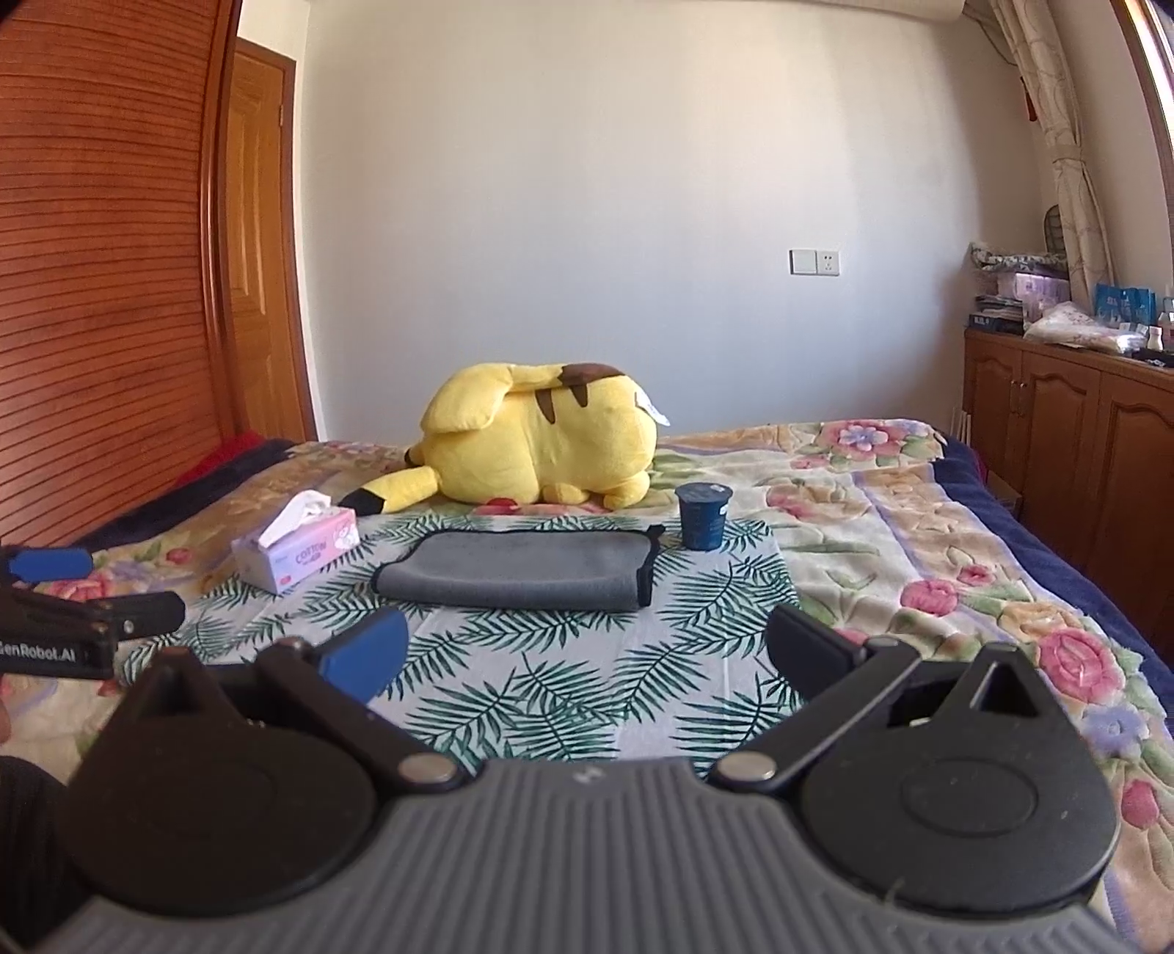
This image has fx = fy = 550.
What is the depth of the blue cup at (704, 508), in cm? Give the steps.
True size ≈ 7.8 cm
Edge pixels: (704, 483), (704, 550)
Apparent size = 550 - 483 = 67 px
Distance = focal length × true size / apparent size = 550 × 7.8 / 67 = 64.0 cm
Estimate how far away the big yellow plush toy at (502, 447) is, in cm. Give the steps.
True size ≈ 21.4 cm
Edge pixels: (501, 364), (504, 498)
Apparent size = √((504 - 501)² + (498 - 364)²) = 134 px
Distance = focal length × true size / apparent size = 550 × 21.4 / 134 = 87.8 cm
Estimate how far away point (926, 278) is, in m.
1.491
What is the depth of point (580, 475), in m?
0.828
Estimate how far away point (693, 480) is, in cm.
89.9
